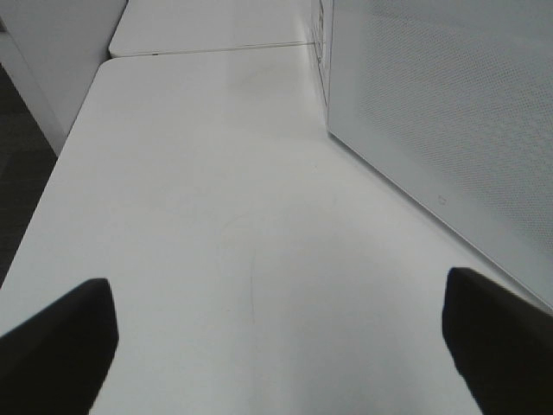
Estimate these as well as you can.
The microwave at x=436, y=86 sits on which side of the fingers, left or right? right
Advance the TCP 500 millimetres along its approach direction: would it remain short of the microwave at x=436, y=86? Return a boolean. False
